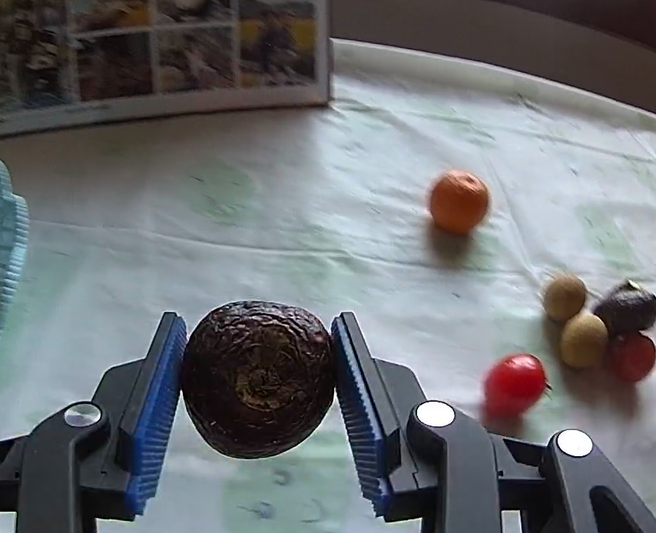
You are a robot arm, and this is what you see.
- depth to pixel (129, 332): 20.0 cm
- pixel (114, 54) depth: 30.7 cm
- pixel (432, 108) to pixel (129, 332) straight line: 33.4 cm
